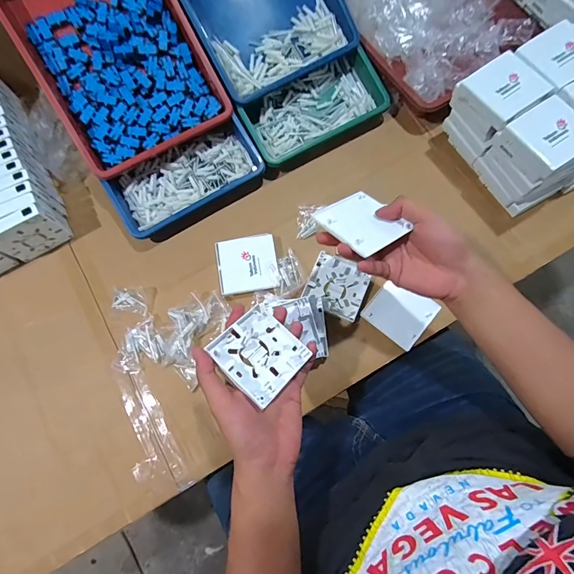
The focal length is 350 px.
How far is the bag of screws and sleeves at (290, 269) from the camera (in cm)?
54.5
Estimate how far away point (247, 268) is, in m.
0.540
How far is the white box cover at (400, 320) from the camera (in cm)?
52.1
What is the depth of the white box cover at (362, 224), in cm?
40.2
